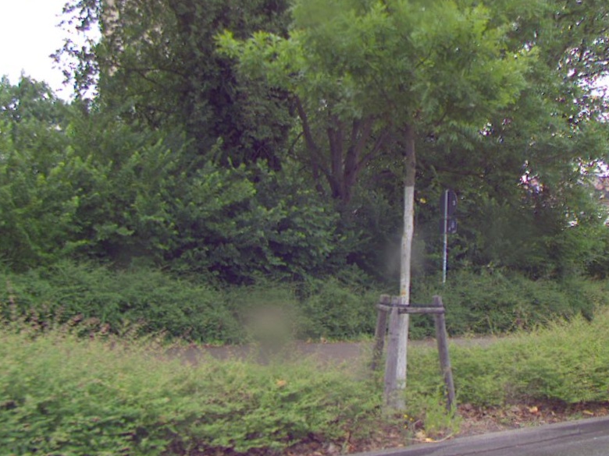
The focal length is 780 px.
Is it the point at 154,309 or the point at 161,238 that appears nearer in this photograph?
the point at 154,309

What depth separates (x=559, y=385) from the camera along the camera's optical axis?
26.7 ft

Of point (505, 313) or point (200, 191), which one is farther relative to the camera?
point (505, 313)

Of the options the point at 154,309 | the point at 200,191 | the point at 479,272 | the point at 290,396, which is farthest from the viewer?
the point at 479,272

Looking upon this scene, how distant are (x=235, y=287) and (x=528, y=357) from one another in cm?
661

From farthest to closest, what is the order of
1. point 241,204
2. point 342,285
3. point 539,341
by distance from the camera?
point 342,285, point 241,204, point 539,341

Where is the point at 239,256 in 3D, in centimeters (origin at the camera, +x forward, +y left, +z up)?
(1425, 121, -51)

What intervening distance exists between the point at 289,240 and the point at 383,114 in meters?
7.16

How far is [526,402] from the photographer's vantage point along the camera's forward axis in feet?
26.5

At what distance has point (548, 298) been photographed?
18420mm

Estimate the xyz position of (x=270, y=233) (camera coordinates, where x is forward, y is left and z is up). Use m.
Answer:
(14.83, 0.66, -0.11)

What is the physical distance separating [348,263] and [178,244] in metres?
5.85

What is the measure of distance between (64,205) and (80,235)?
1.80 meters

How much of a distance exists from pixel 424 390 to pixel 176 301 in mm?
6194

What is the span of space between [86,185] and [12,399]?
29.7 feet

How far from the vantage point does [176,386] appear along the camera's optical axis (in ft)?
19.0

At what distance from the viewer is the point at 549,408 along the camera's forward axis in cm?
808

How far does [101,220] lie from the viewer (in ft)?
43.5

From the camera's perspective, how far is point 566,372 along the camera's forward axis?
848cm

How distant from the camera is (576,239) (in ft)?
70.9

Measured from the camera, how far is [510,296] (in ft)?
57.0

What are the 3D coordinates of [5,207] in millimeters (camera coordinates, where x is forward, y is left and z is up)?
(11744, 4562, 295)
